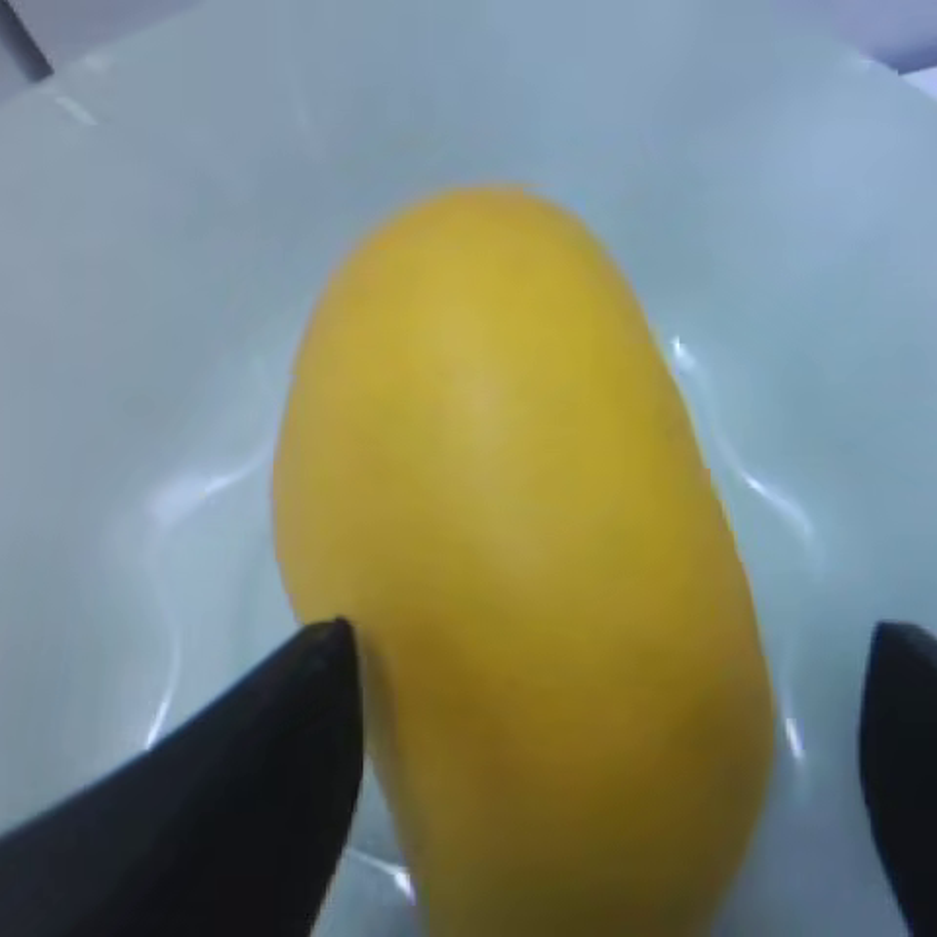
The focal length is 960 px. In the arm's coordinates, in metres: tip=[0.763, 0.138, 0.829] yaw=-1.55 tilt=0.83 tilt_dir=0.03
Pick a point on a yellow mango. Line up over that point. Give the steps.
Yellow mango: pixel (520, 547)
Going straight down, the gripper lands at: (604, 687)
Error right in the picture ≈ -0.010 m
Error up in the picture ≈ 0.013 m
Picture right, in the arm's axes = (cos(yaw), sin(yaw)) = (cos(-1.55), sin(-1.55)) = (0.021, -1.000)
Picture up, in the arm's axes = (-sin(yaw), cos(yaw)) = (1.000, 0.021)
Move = error right × picture right + error up × picture up = -0.010 × (0.021, -1.000) + 0.013 × (1.000, 0.021) = (0.013, 0.010) m
New position = tip + move = (0.763, 0.138) + (0.013, 0.010) = (0.776, 0.148) m
Distance to move = √(0.013² + 0.010²) = 0.016 m
Lined up already (within 0.02 m)? 0.016 < 0.02, so yes
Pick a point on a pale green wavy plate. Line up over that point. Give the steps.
Pale green wavy plate: pixel (936, 352)
Going straight down, the gripper lands at: (604, 687)
Error right in the picture ≈ 0.053 m
Error up in the picture ≈ 0.055 m
Picture right, in the arm's axes = (cos(yaw), sin(yaw)) = (cos(-1.55), sin(-1.55)) = (0.021, -1.000)
Picture up, in the arm's axes = (-sin(yaw), cos(yaw)) = (1.000, 0.021)
Move = error right × picture right + error up × picture up = 0.053 × (0.021, -1.000) + 0.055 × (1.000, 0.021) = (0.056, -0.052) m
New position = tip + move = (0.763, 0.138) + (0.056, -0.052) = (0.819, 0.086) m
Distance to move = √(0.056² + (-0.052)²) = 0.076 m
Lined up already (within 0.02 m)? 0.076 ≥ 0.02, so no
